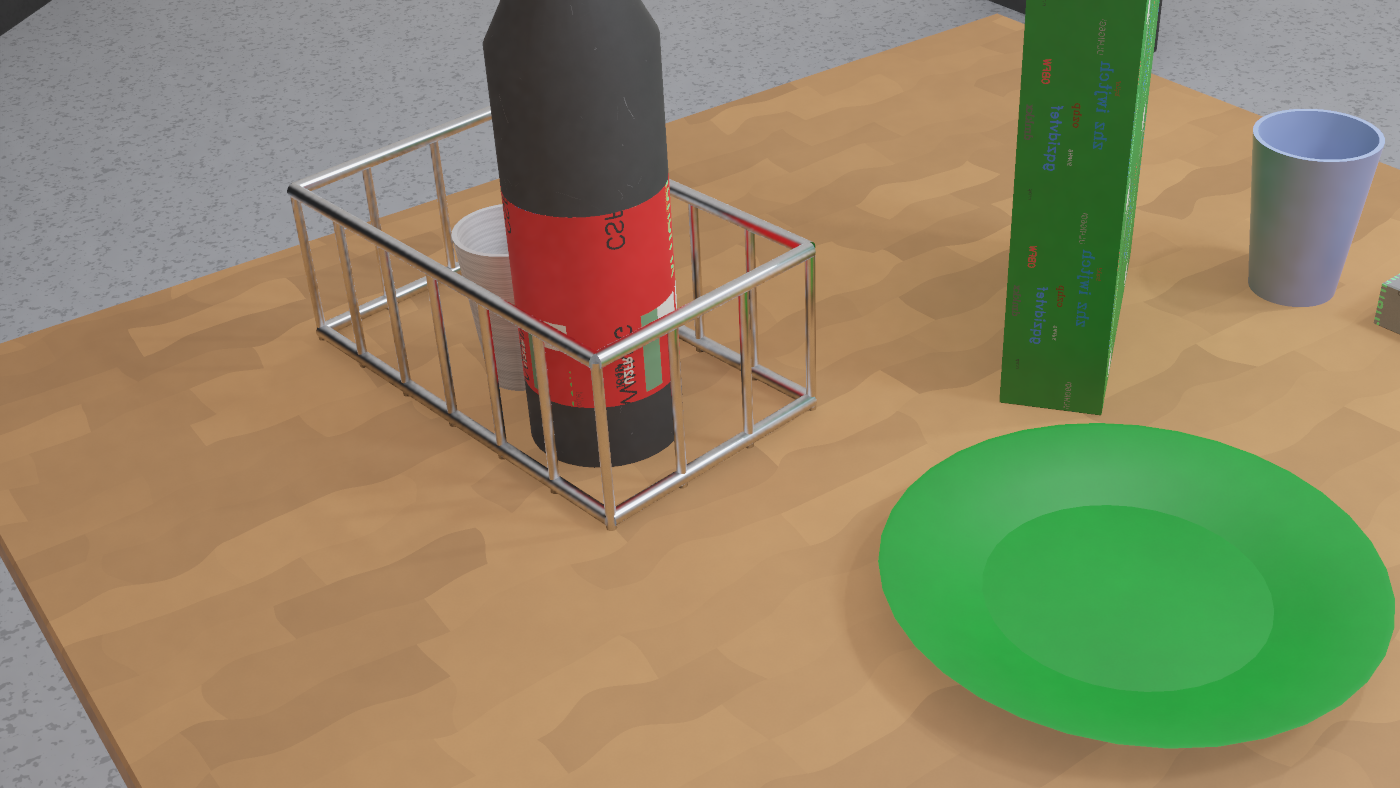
The depth of the plate at (1136,585) is 79.7 cm.
The point at (528,357) lies at roughly 88.8 cm from the camera.
Between the cup at (1307,201) and the point at (1248,154), the greater distance from the camera belongs to the point at (1248,154).
The real-world distance between the point at (832,201) and the cup at (1307,201) is approximately 32.8 cm.
The point at (1248,154) and the plate at (1136,585) sit about 51.0 cm from each other.
In this photo, of the point at (505,175) and the point at (832,201), the one closer to the camera is the point at (505,175).
The point at (1078,522) is at a depth of 83.9 cm.
